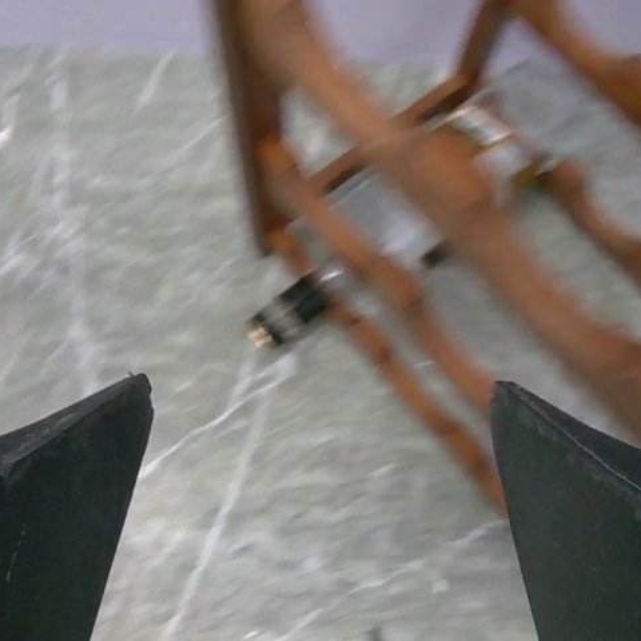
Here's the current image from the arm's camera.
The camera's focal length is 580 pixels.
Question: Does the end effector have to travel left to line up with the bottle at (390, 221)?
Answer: No

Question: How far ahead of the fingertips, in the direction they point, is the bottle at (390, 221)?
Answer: 27.8 cm

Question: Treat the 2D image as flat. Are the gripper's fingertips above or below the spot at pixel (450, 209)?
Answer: Below

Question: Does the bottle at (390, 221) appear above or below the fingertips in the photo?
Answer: Above

